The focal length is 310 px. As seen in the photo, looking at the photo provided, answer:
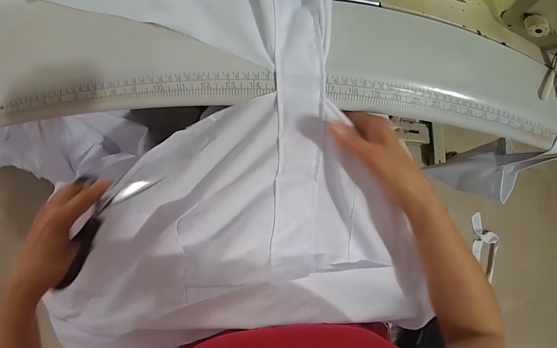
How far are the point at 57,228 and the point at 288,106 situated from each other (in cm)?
26.2

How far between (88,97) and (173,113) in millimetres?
375

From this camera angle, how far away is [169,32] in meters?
0.301

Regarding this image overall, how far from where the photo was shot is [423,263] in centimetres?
31.5

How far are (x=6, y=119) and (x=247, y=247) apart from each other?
36.9 centimetres

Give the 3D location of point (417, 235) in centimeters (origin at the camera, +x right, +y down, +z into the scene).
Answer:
(15.3, 5.9, 31.2)

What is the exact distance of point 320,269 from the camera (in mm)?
330

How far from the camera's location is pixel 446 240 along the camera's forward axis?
29.2cm

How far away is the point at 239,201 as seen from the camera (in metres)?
0.360

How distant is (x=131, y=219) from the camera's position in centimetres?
37.8

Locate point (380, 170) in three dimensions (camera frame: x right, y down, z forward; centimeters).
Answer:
(10.1, -0.6, 30.0)

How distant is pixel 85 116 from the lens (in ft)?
1.906

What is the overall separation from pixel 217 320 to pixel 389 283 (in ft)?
0.689

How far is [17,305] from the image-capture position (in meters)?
0.201

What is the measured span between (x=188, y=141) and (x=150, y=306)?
0.697 ft

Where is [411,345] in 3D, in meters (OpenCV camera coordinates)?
(0.283, 0.319, 0.516)

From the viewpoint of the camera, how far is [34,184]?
3.243 ft

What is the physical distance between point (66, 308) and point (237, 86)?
443mm
